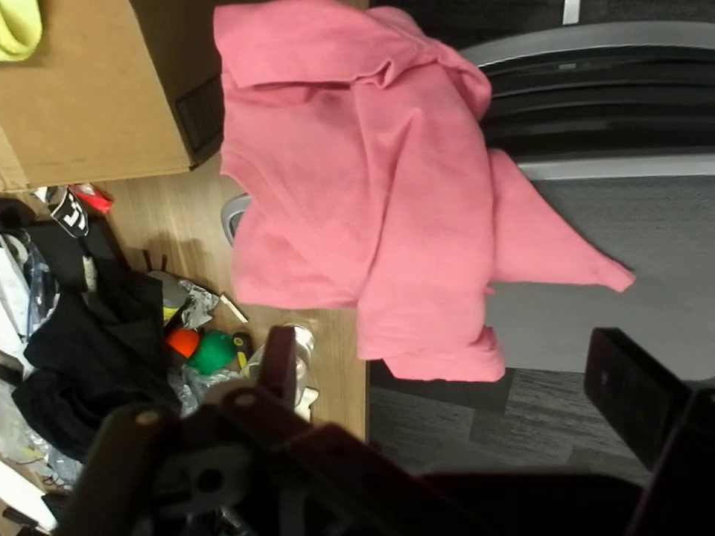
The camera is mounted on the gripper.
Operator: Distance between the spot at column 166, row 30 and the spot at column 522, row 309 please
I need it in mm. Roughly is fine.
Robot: 671 mm
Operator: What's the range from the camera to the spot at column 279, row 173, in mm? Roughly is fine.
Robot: 264 mm
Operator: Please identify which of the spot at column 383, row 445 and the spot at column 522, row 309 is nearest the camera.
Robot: The spot at column 522, row 309
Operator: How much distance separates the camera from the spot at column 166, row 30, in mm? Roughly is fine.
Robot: 355 mm
